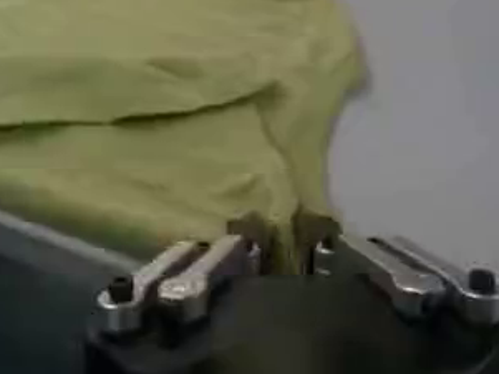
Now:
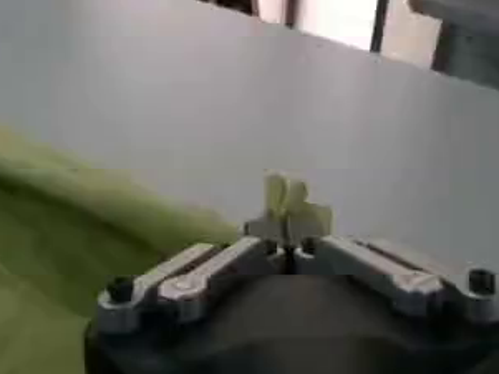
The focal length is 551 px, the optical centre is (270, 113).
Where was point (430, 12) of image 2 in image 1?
out of view
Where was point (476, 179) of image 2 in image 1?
out of view
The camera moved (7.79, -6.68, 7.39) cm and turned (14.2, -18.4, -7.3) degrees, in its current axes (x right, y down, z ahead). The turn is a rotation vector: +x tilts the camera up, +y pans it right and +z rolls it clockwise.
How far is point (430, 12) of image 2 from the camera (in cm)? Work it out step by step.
In image 1: out of view, so can't triangulate
Depth by eye ~ 113.1 cm
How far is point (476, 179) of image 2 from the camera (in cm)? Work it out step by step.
In image 1: out of view, so can't triangulate
Depth by eye ~ 42.5 cm
